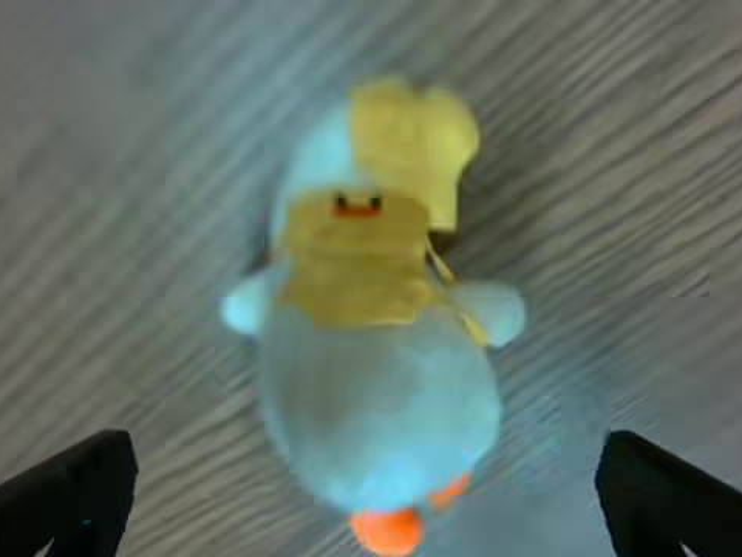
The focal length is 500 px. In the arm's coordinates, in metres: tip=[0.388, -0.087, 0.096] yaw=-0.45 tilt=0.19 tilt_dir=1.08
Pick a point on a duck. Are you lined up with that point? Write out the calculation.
Duck: pixel (371, 331)
Where the gripper would land: (357, 377)
Error right in the picture ≈ 0.004 m
Error up in the picture ≈ 0.010 m
Picture right, in the arm's axes = (cos(yaw), sin(yaw)) = (cos(-0.45), sin(-0.45)) = (0.900, -0.435)
Picture up, in the arm's axes = (-sin(yaw), cos(yaw)) = (0.435, 0.900)
Move = error right × picture right + error up × picture up = 0.004 × (0.900, -0.435) + 0.010 × (0.435, 0.900) = (0.008, 0.007) m
Target = tip + move = (0.388, -0.087) + (0.008, 0.007) = (0.396, -0.080) m
Distance to move = √(0.008² + 0.007²) = 0.011 m
Lined up (within 0.02 m)? 0.011 < 0.02, so yes
